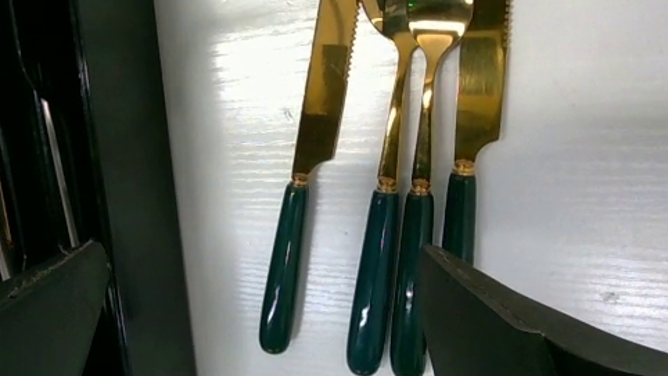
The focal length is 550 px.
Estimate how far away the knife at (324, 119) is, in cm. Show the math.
Real span ~ 1.6 cm
Edge pixels: (301, 115), (340, 122)
Span in pixels = sqrt((340 - 301)**2 + (122 - 115)**2) = 40 px
Depth = focal length * real span / span in pixels = 550 * 1.6 / 40 = 22.0 cm
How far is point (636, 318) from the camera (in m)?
0.20
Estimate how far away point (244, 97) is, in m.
0.23
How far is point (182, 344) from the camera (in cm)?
26.8
